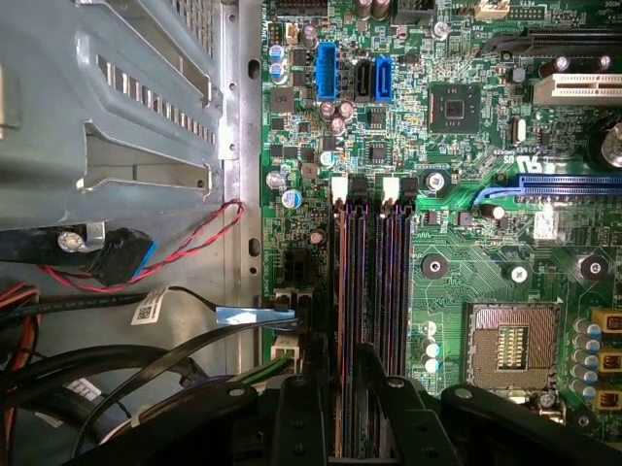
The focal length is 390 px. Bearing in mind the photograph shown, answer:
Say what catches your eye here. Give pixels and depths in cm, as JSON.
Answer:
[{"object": "green motherboard", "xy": [466, 146], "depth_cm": 17.3}]

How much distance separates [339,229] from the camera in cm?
16.8

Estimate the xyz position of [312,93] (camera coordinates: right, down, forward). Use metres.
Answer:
(0.000, -0.064, 0.172)

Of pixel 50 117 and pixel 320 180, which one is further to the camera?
pixel 320 180

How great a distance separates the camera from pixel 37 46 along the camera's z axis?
0.198 feet

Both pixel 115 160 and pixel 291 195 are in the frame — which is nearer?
pixel 291 195

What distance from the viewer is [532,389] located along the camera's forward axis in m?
0.183

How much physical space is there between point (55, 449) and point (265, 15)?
0.235 metres

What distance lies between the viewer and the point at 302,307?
167 millimetres

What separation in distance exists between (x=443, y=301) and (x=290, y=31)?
140mm

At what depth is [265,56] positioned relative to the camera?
170 millimetres

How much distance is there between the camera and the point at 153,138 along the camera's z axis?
10.5 centimetres

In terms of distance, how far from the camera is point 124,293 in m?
0.193

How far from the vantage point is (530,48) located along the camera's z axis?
161mm

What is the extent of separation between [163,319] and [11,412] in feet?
0.218

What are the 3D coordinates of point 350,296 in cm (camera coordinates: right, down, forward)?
(1.7, 2.6, 16.7)

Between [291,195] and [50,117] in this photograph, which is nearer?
[50,117]

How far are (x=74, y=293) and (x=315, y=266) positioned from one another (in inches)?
4.82
